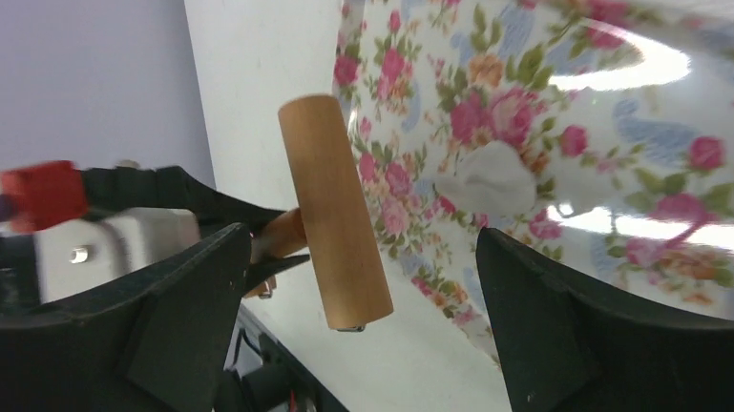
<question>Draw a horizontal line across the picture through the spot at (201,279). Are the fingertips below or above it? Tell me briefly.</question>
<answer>The fingertips appear above the spot at (201,279) in the picture.</answer>
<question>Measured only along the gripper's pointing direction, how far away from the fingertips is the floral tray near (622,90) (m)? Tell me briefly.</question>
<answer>0.069m.</answer>
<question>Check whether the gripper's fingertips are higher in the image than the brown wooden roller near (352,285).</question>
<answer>Yes.</answer>
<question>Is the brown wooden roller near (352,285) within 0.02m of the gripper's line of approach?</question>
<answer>no</answer>
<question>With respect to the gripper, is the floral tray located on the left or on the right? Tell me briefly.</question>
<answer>Right for the floral tray.</answer>
